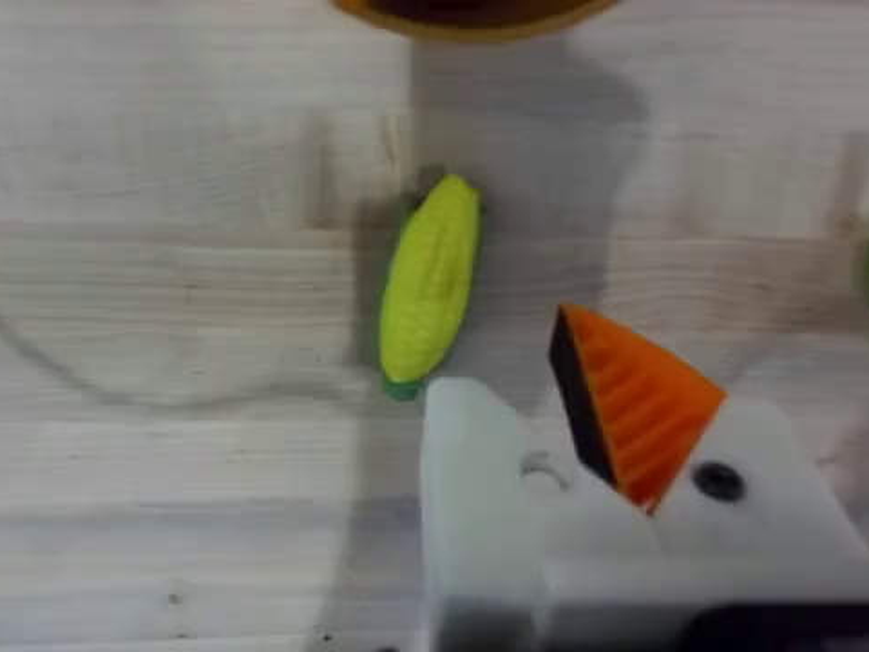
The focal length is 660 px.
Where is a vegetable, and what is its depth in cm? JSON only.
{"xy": [428, 281], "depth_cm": 25.8}
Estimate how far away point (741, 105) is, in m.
0.271
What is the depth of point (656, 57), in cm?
26.2
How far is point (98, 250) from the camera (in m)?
0.269
